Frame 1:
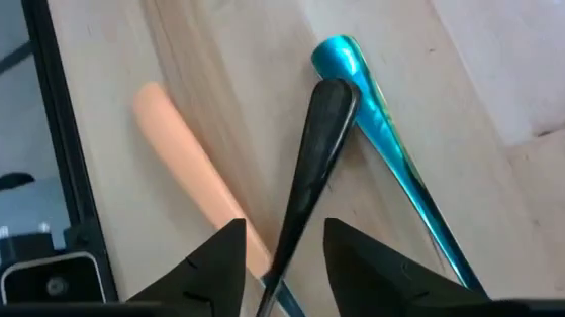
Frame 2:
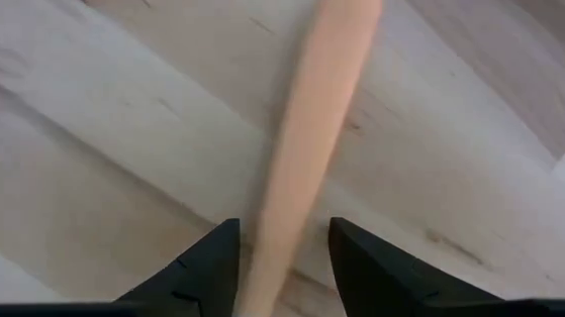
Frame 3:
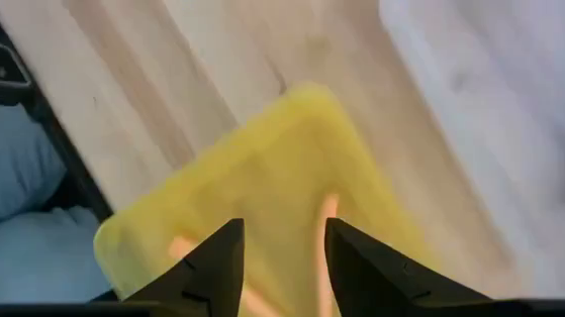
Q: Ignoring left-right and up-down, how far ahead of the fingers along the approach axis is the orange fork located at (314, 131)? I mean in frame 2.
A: 1.1 cm
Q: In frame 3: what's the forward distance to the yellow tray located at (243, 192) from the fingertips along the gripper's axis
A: 14.3 cm
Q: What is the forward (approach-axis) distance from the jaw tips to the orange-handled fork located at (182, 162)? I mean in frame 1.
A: 5.0 cm
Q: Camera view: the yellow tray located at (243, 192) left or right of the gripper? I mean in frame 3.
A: left
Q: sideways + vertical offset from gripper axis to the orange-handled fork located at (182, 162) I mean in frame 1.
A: 4.7 cm left / 0.9 cm up
